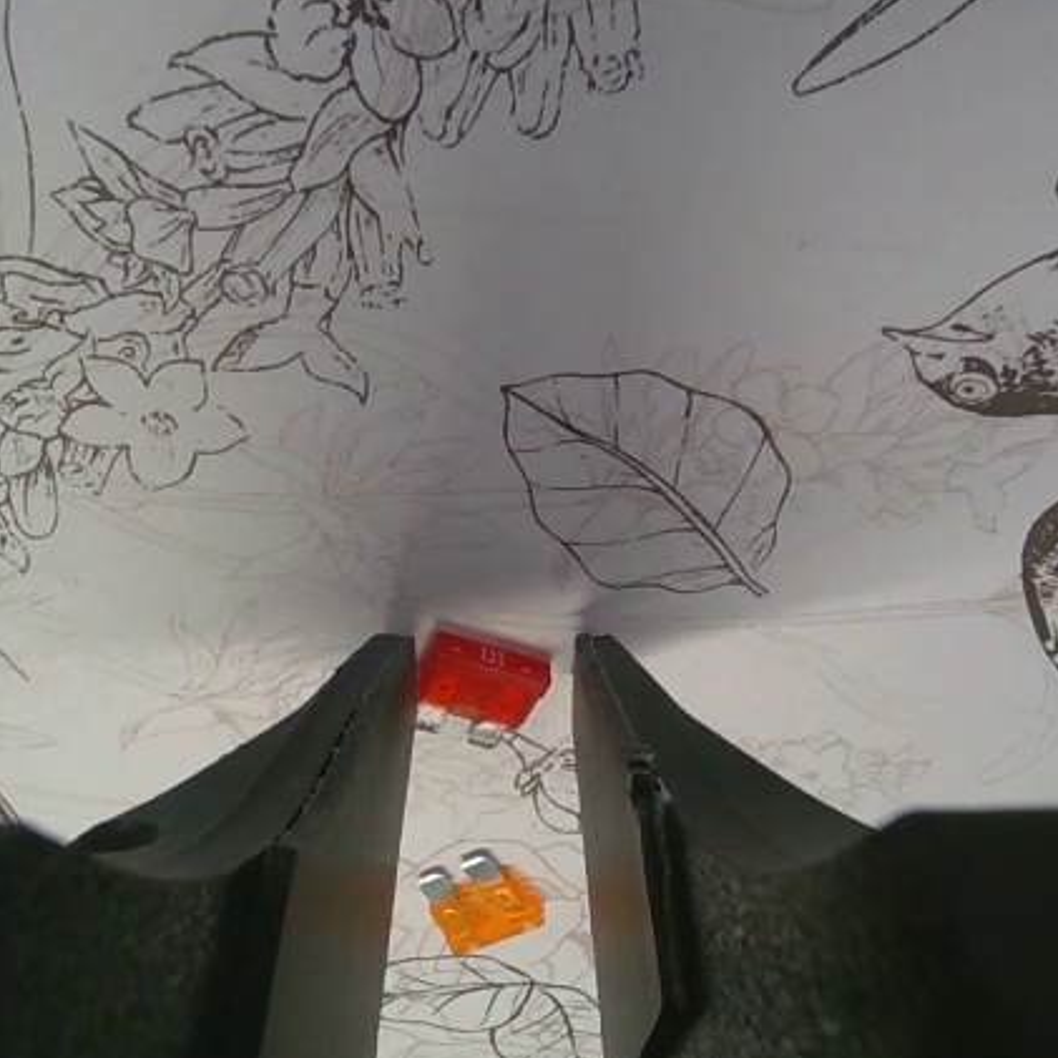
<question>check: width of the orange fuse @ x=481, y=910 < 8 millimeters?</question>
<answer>No</answer>
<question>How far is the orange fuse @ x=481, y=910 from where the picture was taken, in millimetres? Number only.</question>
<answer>180</answer>
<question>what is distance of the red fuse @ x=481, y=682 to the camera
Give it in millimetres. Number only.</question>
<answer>150</answer>
